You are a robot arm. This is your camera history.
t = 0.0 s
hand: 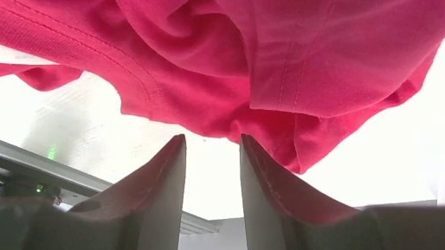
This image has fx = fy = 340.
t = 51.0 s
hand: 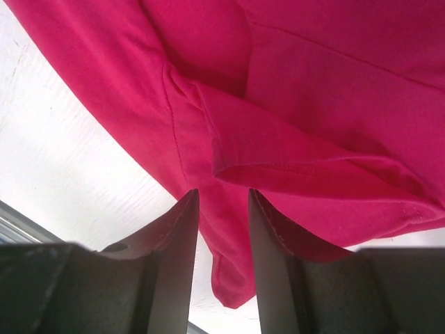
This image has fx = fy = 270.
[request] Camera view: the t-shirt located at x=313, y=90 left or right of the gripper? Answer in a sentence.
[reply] Pretty sure it's right.
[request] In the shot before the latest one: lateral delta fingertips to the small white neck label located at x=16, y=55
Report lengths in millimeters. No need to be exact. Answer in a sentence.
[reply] My estimate is 76 mm to the left.
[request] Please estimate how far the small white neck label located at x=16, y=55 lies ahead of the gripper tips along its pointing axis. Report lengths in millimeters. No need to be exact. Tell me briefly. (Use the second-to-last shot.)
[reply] About 15 mm, forward only.
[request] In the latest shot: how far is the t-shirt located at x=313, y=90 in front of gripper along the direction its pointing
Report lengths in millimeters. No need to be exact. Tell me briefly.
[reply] The t-shirt located at x=313, y=90: 45 mm.
